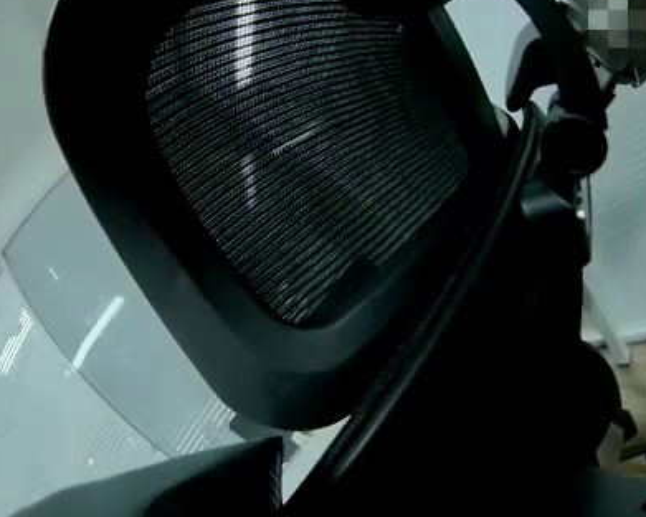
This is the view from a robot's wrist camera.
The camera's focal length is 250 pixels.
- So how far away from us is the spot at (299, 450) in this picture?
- 69.0cm
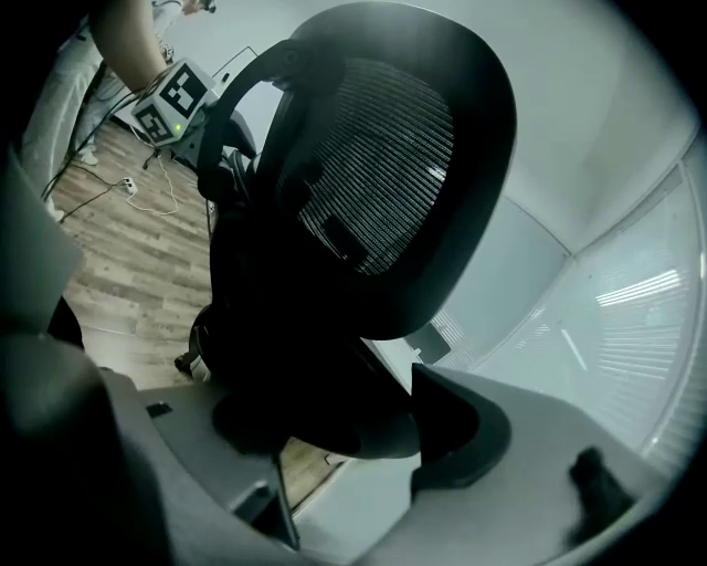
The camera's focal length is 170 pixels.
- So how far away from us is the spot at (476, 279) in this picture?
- 118.7cm
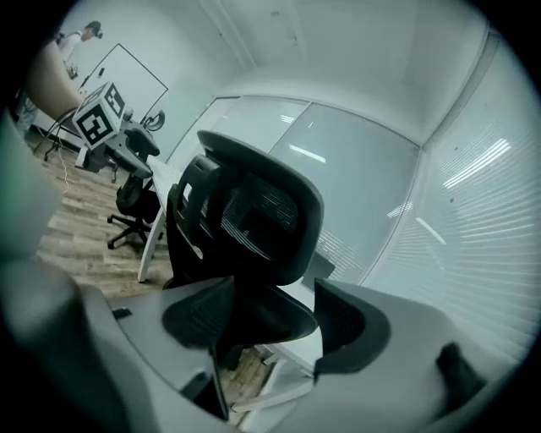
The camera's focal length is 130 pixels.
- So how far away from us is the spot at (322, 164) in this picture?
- 100.8cm
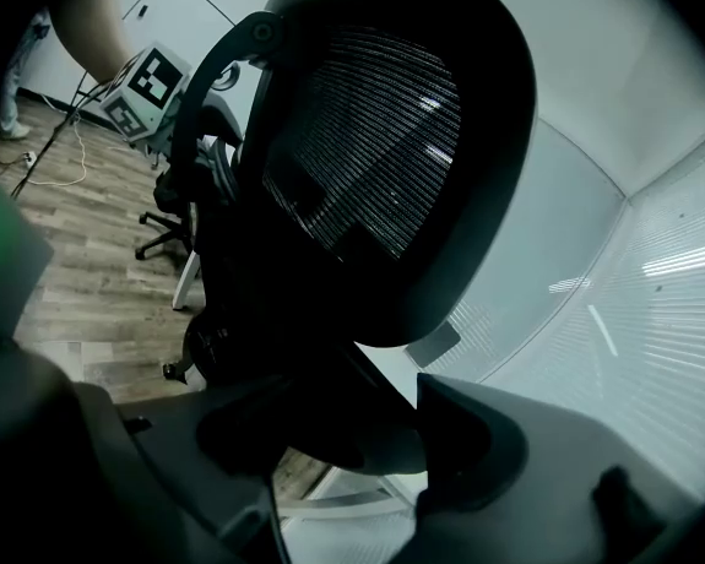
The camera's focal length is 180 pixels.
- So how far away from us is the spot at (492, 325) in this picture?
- 71.3cm
